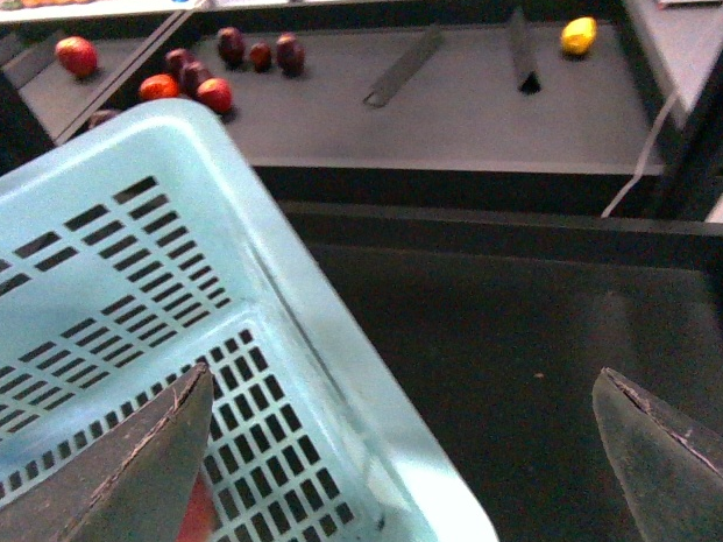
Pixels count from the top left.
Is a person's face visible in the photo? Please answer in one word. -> No
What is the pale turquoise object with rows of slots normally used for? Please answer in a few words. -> Holding or carrying items
Answer this for the image: the spot at column 162, row 78 closer to the camera than the spot at column 94, row 232? -> No
What is the true 3D distance from the yellow fruit at pixel column 580, row 34 to the spot at column 270, row 406? -> About 107.3 cm
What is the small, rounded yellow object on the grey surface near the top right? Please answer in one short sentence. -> It appears to be a yellow fruit, possibly a lemon.
Camera-to-yellow fruit at pixel column 580, row 34 range? -> About 102.9 cm
Who's farther from the camera here, the spot at column 270, row 406 or the spot at column 29, row 324? -> The spot at column 270, row 406
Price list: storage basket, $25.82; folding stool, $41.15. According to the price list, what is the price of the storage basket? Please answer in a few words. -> $25.82
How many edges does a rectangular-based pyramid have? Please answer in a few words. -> Eight edges
